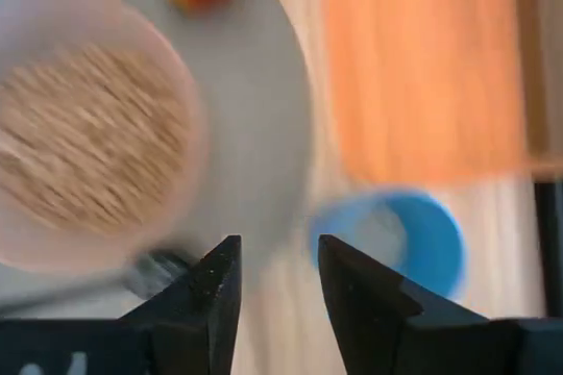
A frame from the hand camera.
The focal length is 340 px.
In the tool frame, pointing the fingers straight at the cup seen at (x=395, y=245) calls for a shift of 11.0 centimetres to the right and 8.7 centimetres down.
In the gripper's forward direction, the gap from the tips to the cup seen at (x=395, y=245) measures 15.1 centimetres.
